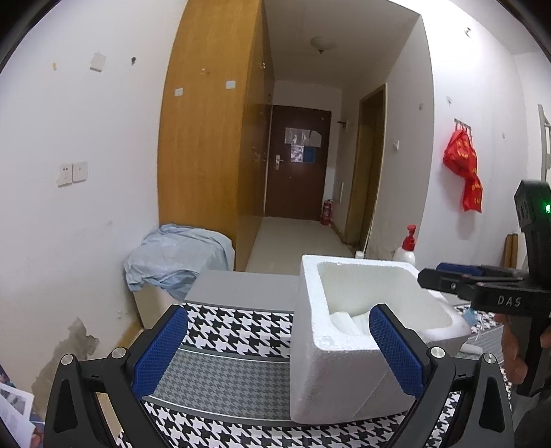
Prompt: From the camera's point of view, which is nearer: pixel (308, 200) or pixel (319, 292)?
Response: pixel (319, 292)

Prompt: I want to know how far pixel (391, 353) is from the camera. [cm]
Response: 7 cm

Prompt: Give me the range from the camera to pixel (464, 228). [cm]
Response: 126 cm

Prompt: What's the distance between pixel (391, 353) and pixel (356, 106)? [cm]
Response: 331 cm

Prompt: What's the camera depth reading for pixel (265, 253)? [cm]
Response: 248 cm

